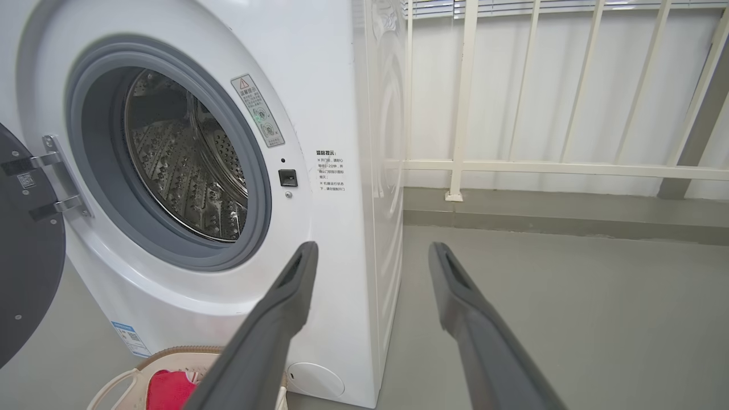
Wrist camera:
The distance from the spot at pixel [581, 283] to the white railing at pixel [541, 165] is 20.2 inches.
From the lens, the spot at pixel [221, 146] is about 30.2 inches away.
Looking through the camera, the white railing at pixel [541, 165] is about 43.7 inches away.
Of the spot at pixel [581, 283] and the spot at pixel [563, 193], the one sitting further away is the spot at pixel [563, 193].
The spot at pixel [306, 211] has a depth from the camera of 14.2 inches.
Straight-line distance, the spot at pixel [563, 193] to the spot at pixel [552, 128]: 12.3 inches.
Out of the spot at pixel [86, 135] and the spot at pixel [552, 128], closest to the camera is the spot at pixel [86, 135].
